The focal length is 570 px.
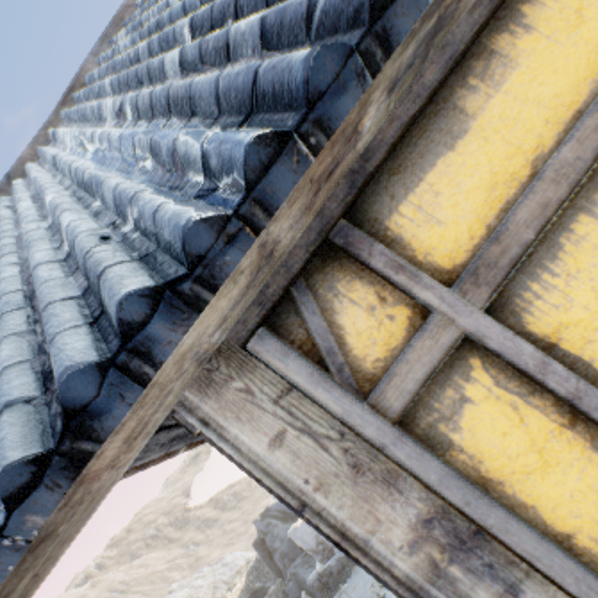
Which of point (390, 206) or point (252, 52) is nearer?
point (252, 52)

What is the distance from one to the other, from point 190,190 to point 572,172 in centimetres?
101

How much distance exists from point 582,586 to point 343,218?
112 centimetres

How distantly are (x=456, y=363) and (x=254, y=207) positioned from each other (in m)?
0.80

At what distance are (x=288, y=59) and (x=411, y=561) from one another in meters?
1.27

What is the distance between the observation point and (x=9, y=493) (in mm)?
969

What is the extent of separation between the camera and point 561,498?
154 centimetres

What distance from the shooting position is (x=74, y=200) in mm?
2305

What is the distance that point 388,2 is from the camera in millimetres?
1096

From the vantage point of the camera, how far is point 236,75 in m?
1.34

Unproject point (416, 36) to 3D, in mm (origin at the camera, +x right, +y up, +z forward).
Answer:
(237, 550, 1282)

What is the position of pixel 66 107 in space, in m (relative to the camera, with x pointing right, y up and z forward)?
(-2.05, 1.67, 4.89)

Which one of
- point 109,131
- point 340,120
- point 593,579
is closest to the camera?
point 340,120

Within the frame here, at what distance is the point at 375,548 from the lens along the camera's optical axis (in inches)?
60.9

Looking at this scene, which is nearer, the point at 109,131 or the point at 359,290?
the point at 359,290

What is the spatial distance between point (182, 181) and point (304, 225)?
12.7 inches

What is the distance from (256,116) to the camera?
1266mm

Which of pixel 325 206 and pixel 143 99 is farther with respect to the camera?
pixel 143 99

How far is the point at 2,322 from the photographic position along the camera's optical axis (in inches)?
66.4

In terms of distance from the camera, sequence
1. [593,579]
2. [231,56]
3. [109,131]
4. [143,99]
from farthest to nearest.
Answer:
[109,131] > [143,99] > [231,56] > [593,579]

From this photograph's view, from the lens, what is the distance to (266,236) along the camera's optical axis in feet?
4.03

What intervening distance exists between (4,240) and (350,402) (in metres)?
2.27

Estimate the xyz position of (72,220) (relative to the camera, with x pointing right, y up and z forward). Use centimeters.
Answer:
(-77, 26, 185)
